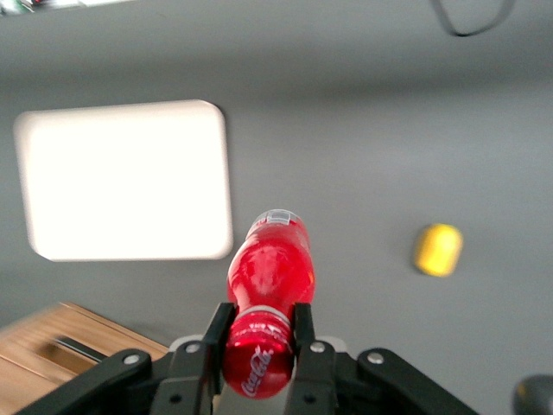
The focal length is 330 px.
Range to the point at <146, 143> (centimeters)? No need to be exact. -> 56 centimeters
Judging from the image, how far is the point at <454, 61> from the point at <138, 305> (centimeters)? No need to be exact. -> 66 centimeters
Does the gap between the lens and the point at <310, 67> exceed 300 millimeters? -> yes
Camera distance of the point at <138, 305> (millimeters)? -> 603 millimeters
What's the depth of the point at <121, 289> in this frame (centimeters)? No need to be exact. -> 60 centimeters
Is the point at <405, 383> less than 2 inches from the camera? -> no
